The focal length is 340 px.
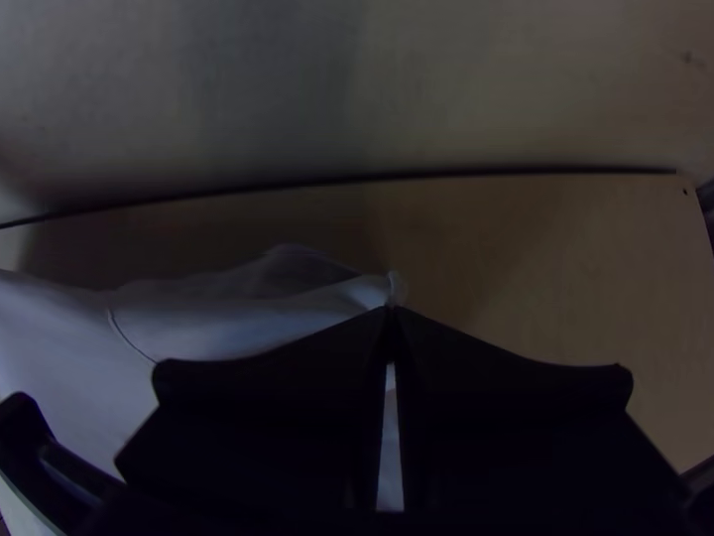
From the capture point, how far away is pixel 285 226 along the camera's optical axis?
0.26 m

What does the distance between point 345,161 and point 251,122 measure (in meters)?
0.08

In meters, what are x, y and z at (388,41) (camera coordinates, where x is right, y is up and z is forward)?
(0.014, 0.114, 0.145)

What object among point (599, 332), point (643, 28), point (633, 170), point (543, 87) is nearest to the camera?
point (643, 28)

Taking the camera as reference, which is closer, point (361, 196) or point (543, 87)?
point (543, 87)

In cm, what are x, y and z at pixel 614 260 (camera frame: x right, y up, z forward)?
(20.7, 0.0, 22.0)

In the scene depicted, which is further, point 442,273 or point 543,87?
point 442,273

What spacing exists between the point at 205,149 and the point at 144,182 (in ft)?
0.32

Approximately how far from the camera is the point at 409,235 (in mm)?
246

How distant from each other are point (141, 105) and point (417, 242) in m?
0.22

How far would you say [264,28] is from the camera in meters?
0.14

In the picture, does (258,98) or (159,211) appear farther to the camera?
(159,211)

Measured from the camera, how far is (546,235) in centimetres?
23.3

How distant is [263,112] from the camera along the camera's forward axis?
19.9cm

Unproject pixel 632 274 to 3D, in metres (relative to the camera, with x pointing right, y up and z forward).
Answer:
(0.225, -0.013, 0.215)

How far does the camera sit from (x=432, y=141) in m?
0.23

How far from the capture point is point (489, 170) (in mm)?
259

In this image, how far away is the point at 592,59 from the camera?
0.13 meters

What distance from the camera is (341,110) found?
0.655 ft

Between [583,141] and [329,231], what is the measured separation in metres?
0.21

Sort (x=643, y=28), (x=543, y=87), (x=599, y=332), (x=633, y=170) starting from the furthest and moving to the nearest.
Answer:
1. (x=633, y=170)
2. (x=599, y=332)
3. (x=543, y=87)
4. (x=643, y=28)

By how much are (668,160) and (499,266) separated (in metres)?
0.23

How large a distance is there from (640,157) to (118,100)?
0.43 m
